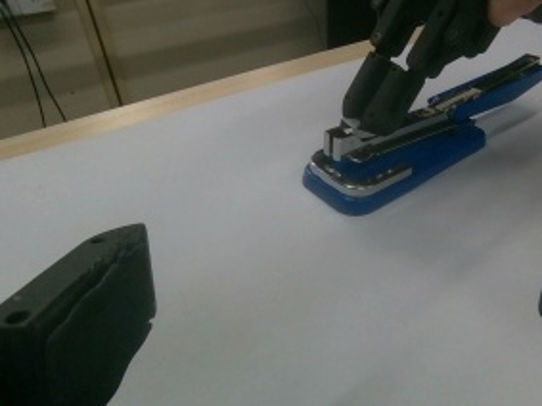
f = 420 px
Prompt: Which is at a greater distance from the camera, pixel column 351, row 393 or pixel column 66, row 347?
Response: Pixel column 351, row 393.

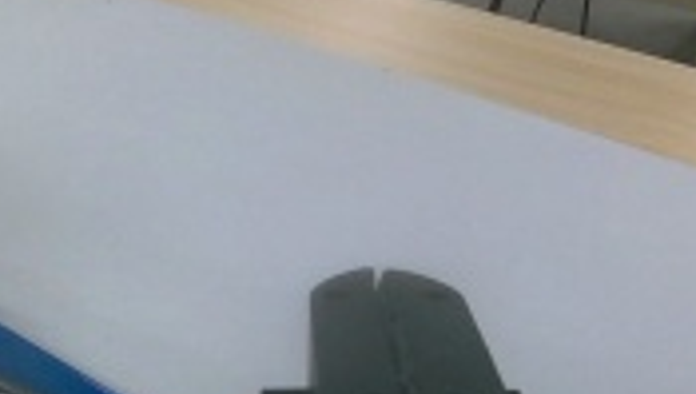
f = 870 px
Prompt: Which is at a greater distance from the camera, pixel column 117, row 324 or pixel column 519, row 121?
Response: Pixel column 519, row 121.

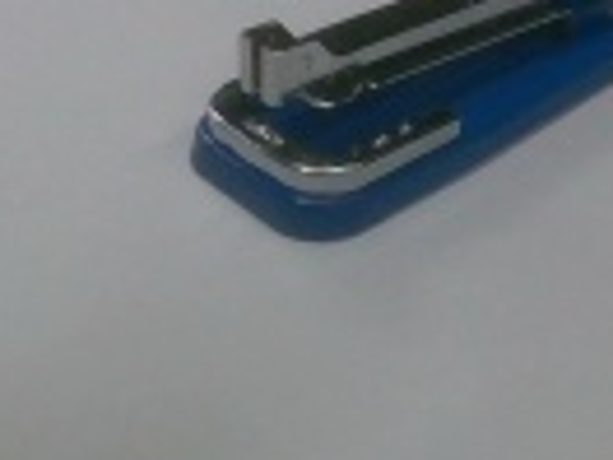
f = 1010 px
Prompt: Which is at a greater distance from the camera, pixel column 48, row 457 or pixel column 280, row 313?
Response: Pixel column 280, row 313.

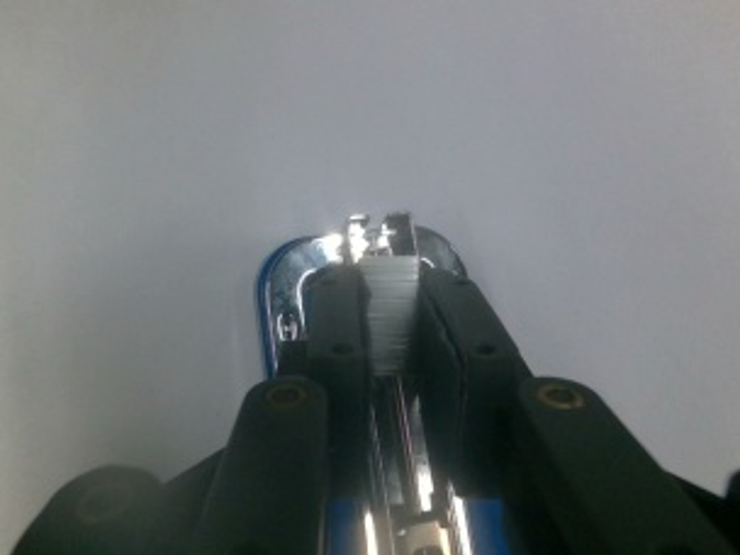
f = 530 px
Prompt: Which is at a greater distance from the camera, pixel column 539, row 115 or pixel column 147, row 234?
Response: Pixel column 539, row 115.

